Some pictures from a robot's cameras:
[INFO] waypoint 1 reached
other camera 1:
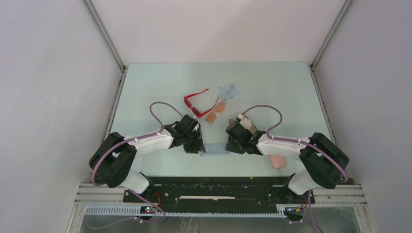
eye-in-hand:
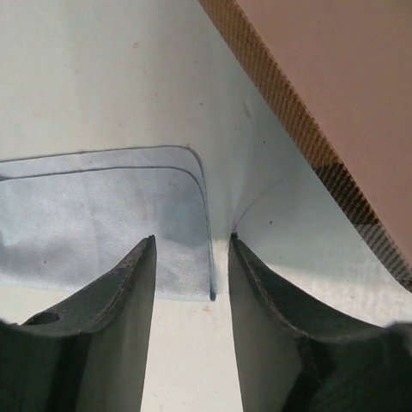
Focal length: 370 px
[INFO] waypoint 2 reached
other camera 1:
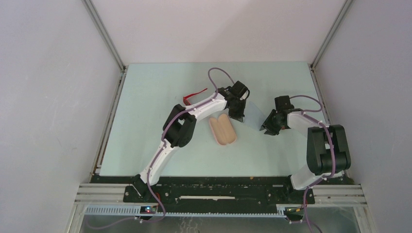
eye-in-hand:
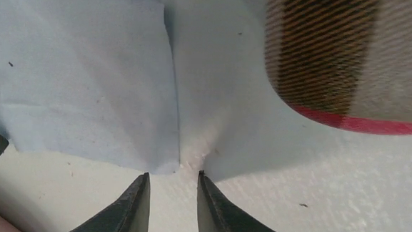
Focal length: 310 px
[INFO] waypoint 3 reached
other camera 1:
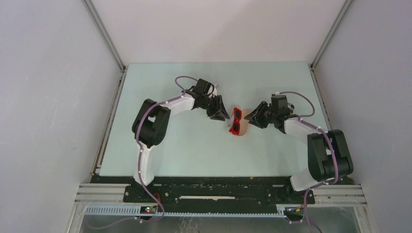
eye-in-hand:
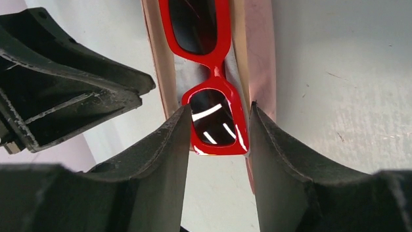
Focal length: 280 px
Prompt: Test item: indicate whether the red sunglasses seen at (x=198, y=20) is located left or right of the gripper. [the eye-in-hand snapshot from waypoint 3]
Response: left

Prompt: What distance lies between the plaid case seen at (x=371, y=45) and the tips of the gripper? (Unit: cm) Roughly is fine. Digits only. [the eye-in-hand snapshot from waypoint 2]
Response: 10

